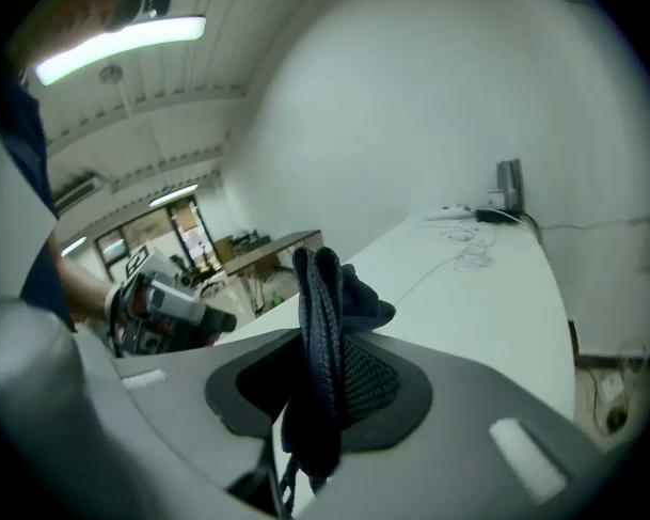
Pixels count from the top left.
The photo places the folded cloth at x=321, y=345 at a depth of 9 cm.
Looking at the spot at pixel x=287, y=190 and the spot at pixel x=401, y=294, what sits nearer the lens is the spot at pixel x=401, y=294.
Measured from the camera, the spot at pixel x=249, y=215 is 262 cm away.
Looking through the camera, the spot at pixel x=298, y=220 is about 175 cm away.
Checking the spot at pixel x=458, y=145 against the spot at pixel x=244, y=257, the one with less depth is the spot at pixel x=458, y=145.
